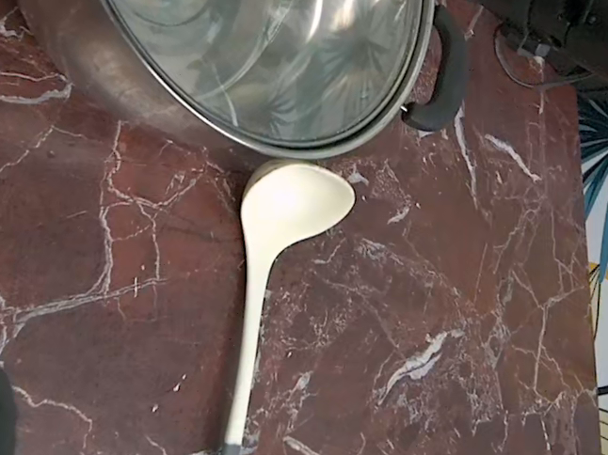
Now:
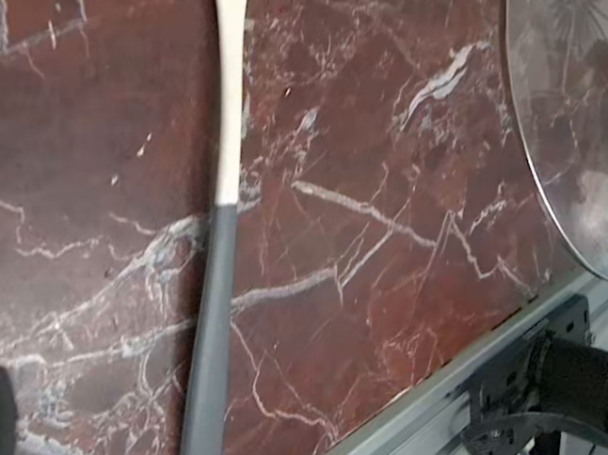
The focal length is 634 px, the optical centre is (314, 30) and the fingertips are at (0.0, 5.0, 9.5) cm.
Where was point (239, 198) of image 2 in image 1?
[242, 442]
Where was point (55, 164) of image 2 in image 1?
[119, 387]
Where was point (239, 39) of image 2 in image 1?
[259, 305]
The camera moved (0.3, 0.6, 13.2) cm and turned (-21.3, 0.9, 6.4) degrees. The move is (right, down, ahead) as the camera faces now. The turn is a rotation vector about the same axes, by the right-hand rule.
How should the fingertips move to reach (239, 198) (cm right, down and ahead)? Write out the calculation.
In image 1: (242, 442)
Lens distortion: small, but non-square pixels can throw off triangulation
Depth ≈ 30.7 cm
Right of the camera ≈ -3.6 cm
Down from the camera ≈ 7.6 cm
Offset = (right, down, depth) - fingertips = (-3.6, 7.6, 30.7) - (0.0, 5.0, 9.5) = (-3.6, 2.6, 21.2) cm
If I closed now, would that point be between the fingertips? no
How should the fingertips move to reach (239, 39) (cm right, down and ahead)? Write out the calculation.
In image 1: (259, 305)
Lens distortion: small, but non-square pixels can throw off triangulation
Depth ≈ 29.8 cm
Right of the camera = (x - centre x) * depth / focal length = (239 - 314) * 29.8 / 634 = -3.5 cm
Down from the camera = (y - centre y) * depth / focal length = (39 - 30) * 29.8 / 634 = 0.4 cm
Offset = (right, down, depth) - fingertips = (-3.5, 0.4, 29.8) - (0.0, 5.0, 9.5) = (-3.5, -4.6, 20.3) cm
If I closed now, would that point be between the fingertips? no
